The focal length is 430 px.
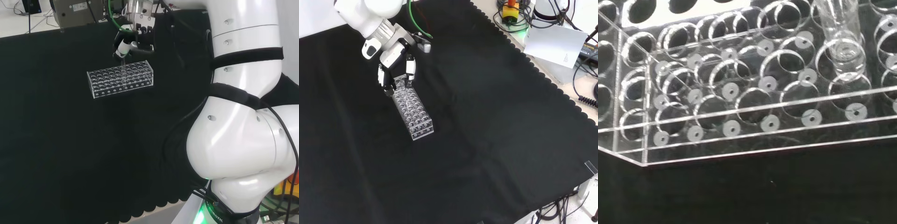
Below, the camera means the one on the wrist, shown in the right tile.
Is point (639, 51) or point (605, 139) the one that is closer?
point (605, 139)

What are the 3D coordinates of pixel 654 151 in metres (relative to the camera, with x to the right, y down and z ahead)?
(-0.059, 0.025, 0.271)

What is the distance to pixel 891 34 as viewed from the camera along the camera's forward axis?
0.799 ft

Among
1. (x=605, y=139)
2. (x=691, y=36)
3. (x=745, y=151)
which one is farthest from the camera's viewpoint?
(x=691, y=36)

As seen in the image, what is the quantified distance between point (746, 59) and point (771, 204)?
88mm

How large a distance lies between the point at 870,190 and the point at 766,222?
0.058 metres

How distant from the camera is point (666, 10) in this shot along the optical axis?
225mm

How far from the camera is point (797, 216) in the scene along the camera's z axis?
0.237 meters

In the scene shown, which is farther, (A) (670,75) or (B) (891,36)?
(A) (670,75)

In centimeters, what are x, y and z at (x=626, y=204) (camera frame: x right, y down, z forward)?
(-7.7, 5.9, 27.1)

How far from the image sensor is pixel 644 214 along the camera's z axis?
265 millimetres

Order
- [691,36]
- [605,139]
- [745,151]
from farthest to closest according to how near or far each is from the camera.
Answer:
1. [691,36]
2. [745,151]
3. [605,139]

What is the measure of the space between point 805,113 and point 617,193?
13.1 cm

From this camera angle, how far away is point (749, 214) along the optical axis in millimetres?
245

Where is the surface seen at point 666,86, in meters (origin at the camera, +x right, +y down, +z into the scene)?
(-0.053, -0.017, 0.278)

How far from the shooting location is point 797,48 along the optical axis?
256mm

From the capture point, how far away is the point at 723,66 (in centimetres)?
26.9

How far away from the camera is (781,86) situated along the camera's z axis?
0.251m

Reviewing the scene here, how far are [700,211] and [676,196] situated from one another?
18 millimetres

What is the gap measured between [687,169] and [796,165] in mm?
68

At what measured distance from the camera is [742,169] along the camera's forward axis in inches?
10.02

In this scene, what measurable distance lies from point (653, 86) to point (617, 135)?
53 mm

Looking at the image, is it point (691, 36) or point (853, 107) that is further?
point (691, 36)
